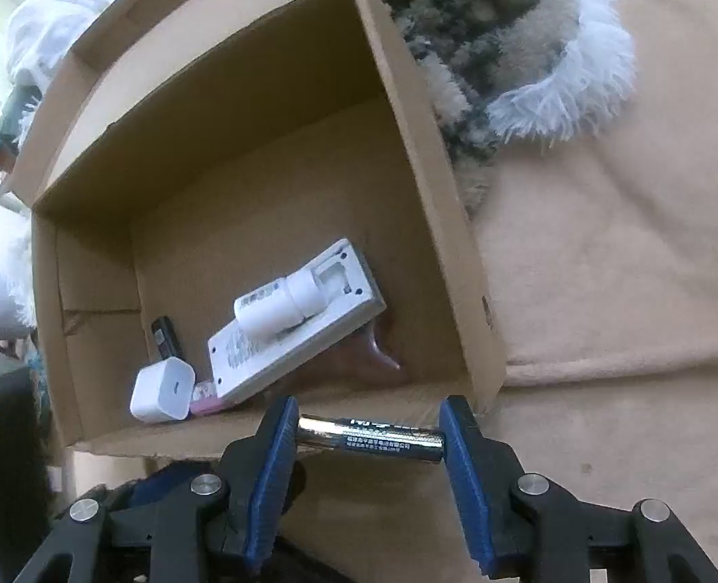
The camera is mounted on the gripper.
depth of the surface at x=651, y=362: 0.16 meters.
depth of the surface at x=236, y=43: 0.17 meters.
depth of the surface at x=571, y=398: 0.18 meters.
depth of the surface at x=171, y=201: 0.32 meters.
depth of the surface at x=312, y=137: 0.26 meters.
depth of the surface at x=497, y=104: 0.23 meters.
